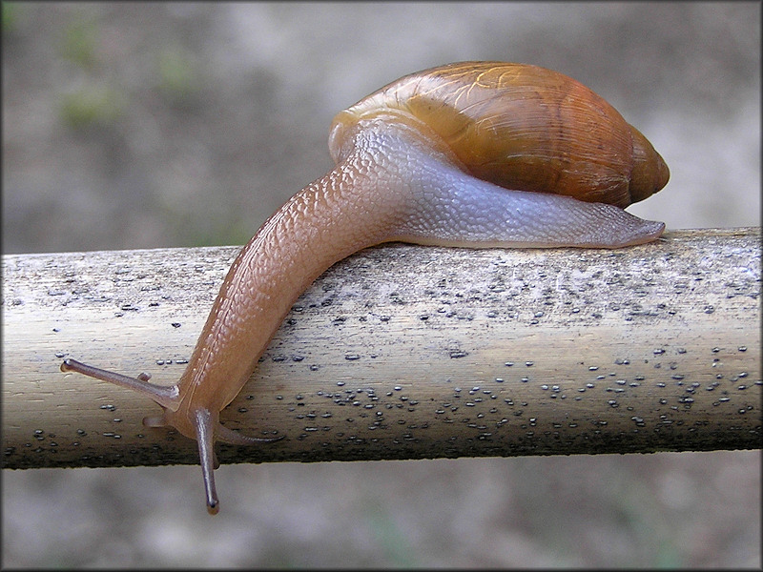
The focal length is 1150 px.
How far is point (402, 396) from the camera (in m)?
0.136
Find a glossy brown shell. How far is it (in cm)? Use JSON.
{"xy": [521, 131], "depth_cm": 15.6}
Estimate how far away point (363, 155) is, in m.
0.158
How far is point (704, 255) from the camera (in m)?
0.140
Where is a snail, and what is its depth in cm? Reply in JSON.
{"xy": [419, 195], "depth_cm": 15.7}
